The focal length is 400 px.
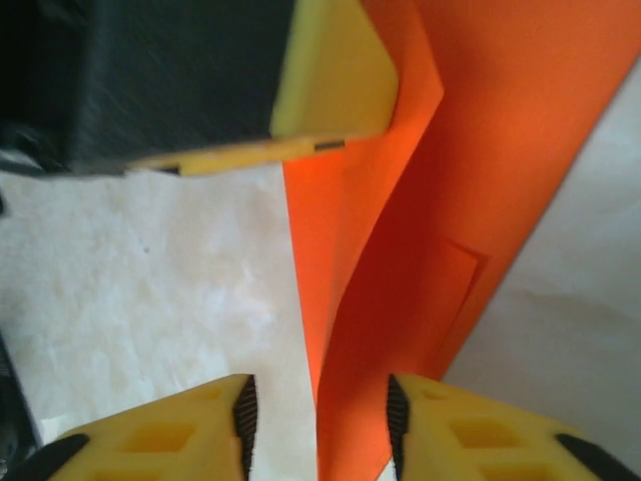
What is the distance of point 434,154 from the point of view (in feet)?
0.362

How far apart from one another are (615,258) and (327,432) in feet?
0.294

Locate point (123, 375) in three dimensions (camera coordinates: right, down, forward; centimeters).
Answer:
(-10.9, 7.2, 21.7)

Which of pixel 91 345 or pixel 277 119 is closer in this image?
pixel 277 119

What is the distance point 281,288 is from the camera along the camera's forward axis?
0.149m

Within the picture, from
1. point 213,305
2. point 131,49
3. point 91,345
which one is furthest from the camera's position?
point 91,345

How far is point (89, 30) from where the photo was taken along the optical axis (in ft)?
0.216

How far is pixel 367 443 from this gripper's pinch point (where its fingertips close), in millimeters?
35

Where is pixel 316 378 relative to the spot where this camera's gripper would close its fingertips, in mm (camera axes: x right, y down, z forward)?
(-2, 10, 39)

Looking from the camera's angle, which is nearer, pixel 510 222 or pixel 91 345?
pixel 510 222

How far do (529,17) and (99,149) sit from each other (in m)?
0.106

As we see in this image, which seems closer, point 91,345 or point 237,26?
point 237,26

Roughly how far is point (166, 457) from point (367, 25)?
0.087 m

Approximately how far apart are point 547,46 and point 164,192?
0.181 meters

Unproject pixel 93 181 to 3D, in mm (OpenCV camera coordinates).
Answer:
(-158, -44, 272)

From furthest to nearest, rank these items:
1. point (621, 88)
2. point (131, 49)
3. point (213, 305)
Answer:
1. point (213, 305)
2. point (621, 88)
3. point (131, 49)

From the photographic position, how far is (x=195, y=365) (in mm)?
177

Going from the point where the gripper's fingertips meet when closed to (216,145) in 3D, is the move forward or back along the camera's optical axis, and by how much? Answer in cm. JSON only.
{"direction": "back", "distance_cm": 2.2}

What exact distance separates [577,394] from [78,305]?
0.937 ft

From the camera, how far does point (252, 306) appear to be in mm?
157

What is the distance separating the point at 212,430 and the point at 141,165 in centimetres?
5.1

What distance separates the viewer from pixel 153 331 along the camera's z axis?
20.2 centimetres

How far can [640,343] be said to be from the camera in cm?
8.2

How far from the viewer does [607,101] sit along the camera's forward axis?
0.294 ft

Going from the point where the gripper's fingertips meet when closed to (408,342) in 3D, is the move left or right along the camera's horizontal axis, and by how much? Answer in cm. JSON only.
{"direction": "right", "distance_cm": 2.4}

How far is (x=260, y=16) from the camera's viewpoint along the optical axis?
68mm

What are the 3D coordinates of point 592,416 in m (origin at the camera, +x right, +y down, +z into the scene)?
(0.060, 0.038, 0.086)
